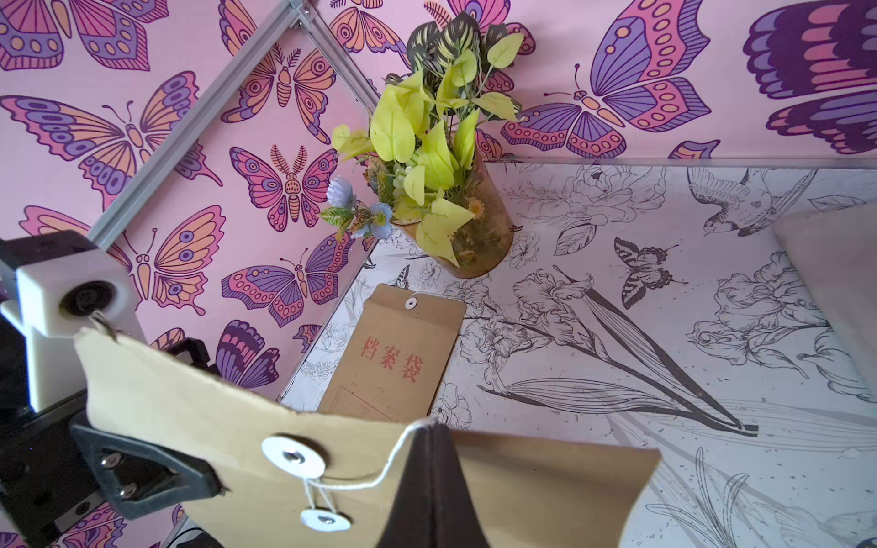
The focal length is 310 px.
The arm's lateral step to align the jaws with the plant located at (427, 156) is 0.3 in left.
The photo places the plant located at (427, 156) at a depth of 16.2 in.
